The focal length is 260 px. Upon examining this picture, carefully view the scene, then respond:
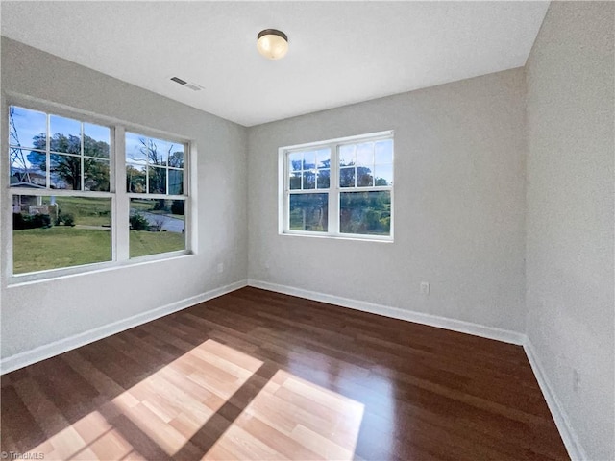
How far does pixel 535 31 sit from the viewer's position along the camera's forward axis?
6.39 feet

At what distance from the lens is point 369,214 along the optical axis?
342cm

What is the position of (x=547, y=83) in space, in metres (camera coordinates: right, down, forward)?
(1.66, -1.02, 1.82)

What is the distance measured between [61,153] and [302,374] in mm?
2940

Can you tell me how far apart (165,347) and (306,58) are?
2911 mm

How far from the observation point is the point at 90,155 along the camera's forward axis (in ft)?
8.66

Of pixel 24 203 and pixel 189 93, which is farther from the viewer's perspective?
pixel 189 93

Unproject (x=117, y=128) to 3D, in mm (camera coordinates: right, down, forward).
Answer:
(-2017, -1088, 2791)

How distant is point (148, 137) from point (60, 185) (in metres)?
1.06

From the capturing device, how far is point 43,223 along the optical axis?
7.79ft

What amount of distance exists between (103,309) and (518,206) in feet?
13.6

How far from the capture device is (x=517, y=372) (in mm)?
2061

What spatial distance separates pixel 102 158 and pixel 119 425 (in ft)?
8.07

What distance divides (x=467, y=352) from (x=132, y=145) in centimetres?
403

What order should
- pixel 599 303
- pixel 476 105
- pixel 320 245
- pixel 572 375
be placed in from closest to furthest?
pixel 599 303
pixel 572 375
pixel 476 105
pixel 320 245

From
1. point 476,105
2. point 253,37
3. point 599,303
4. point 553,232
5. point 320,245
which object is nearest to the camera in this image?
point 599,303

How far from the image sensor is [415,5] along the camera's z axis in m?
1.71

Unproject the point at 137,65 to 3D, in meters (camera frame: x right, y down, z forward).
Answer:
(-1.58, -1.54, 2.45)

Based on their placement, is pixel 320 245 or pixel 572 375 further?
pixel 320 245

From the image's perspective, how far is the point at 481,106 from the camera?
8.45 feet

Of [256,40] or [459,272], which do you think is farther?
[459,272]

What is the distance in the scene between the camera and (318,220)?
385 centimetres

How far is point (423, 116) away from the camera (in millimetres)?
2877
